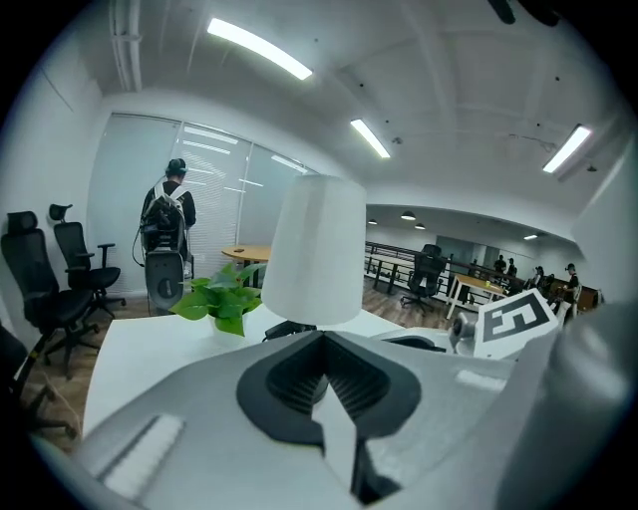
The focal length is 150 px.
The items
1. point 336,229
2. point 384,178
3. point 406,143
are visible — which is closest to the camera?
point 336,229

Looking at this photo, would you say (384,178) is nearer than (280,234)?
No

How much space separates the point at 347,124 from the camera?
2342 millimetres

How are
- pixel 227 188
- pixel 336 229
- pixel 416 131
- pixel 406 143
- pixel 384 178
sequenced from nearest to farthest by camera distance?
pixel 336 229 → pixel 227 188 → pixel 416 131 → pixel 406 143 → pixel 384 178

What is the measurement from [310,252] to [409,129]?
3679 millimetres

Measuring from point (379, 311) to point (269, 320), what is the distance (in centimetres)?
205.1

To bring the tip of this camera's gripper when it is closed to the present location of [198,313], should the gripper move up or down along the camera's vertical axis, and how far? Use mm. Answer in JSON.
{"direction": "down", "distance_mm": 62}

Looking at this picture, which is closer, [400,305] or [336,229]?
[336,229]

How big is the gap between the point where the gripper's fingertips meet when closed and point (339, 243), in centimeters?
8.7

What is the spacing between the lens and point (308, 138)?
8.067 ft

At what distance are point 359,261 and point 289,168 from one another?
274.8cm

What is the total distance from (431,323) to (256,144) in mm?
3782

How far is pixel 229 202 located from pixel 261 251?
0.872 meters

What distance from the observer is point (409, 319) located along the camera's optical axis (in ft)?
6.405

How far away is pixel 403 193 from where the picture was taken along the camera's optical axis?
3.024 m

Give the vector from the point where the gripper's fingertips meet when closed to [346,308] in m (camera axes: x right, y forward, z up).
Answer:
(0.023, 0.061, -0.009)

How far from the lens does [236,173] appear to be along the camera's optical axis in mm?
1823

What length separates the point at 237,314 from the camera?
0.270 metres

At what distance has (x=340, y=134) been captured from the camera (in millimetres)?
2704

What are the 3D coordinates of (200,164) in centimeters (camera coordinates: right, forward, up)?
(-153.7, 146.0, 117.5)

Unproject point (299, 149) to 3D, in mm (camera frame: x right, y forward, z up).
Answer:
(-380, 2412, 1946)

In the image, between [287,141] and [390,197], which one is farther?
[390,197]

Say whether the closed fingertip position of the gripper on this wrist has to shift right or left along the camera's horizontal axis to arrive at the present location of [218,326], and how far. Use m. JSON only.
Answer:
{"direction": "left", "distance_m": 0.213}

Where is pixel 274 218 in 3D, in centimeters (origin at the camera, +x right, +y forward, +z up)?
(-76.6, 242.6, 62.6)

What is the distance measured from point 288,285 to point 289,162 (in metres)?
2.790

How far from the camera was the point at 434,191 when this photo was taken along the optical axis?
2567 mm

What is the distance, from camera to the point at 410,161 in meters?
2.757
